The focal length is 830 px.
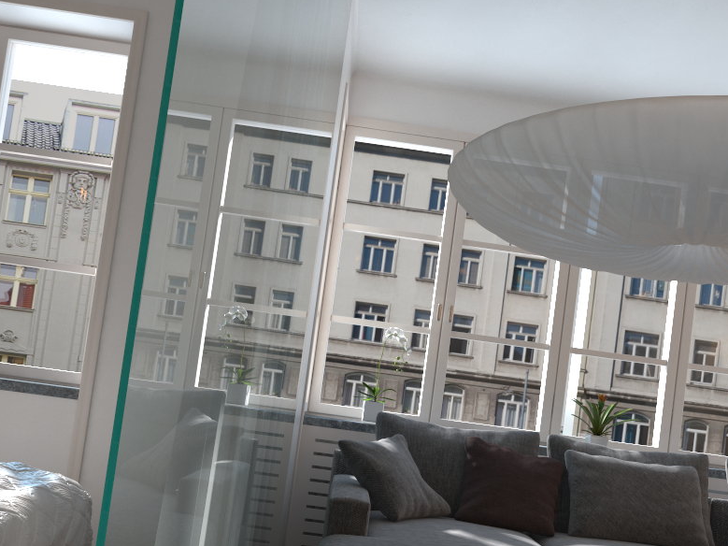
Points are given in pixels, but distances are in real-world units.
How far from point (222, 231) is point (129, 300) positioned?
8.46 feet

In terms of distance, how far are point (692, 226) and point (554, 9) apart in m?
2.12

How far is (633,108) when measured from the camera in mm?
1812

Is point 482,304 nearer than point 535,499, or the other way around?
point 535,499

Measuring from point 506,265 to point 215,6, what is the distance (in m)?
59.3

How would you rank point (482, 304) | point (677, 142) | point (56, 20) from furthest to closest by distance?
point (482, 304), point (56, 20), point (677, 142)

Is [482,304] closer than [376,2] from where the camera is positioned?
No

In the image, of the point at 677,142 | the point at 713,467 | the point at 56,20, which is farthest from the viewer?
the point at 713,467

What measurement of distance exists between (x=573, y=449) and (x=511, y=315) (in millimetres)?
55443

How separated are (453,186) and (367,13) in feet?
6.56

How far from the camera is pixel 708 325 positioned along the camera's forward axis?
50.9 m

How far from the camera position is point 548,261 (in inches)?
2297

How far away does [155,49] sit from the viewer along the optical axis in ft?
12.8

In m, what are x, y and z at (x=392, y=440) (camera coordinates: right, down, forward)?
(0.13, 0.78, 3.79)

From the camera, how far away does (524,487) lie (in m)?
3.72

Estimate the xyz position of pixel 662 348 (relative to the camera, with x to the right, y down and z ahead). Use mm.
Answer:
(18935, 4760, 51886)

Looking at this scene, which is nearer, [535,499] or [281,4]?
[281,4]

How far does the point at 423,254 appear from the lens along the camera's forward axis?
2426 inches

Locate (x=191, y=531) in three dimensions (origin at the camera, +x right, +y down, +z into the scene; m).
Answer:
(-0.28, 0.42, 1.31)

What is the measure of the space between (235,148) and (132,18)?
2879mm

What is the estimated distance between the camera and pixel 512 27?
4.10m

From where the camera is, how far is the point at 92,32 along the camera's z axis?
4.10 m

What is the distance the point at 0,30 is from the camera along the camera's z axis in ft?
13.6
